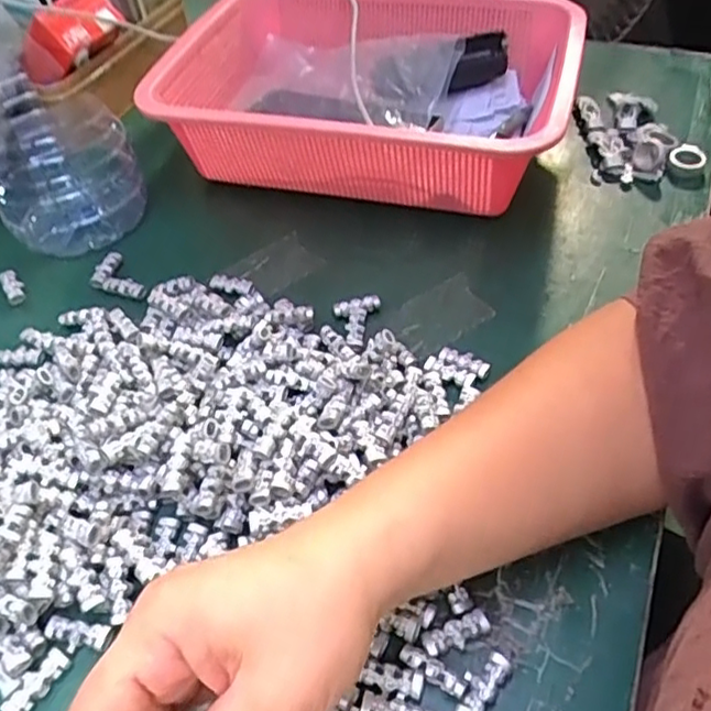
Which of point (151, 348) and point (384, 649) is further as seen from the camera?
point (151, 348)

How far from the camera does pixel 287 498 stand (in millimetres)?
327

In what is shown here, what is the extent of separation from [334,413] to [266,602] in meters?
0.152

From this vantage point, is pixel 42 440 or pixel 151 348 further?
pixel 151 348

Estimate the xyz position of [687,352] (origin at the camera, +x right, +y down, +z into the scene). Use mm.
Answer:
(135, -1, 276)

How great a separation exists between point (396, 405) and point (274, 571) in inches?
6.15

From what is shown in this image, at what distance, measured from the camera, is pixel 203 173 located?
514 mm

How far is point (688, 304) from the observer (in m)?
0.279

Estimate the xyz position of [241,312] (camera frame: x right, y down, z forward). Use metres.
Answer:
(-0.071, -0.027, 0.420)

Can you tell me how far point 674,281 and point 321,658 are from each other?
0.208 metres

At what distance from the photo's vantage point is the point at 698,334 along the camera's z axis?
0.902 ft

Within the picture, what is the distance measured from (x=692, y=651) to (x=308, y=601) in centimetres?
12.4

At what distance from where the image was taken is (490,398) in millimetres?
291

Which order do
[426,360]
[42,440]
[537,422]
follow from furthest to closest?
[426,360] → [42,440] → [537,422]

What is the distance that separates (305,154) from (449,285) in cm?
13.2

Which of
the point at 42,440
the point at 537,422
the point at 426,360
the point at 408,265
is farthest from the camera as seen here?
the point at 408,265

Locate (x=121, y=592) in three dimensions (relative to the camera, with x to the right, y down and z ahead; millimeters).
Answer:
(-108, 110, 315)

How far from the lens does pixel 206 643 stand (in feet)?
0.685

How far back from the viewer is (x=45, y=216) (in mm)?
466

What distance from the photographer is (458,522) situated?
0.807 ft

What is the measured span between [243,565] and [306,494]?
0.112 meters

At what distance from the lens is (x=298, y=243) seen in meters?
0.479

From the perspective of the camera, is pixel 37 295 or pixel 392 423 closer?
pixel 392 423
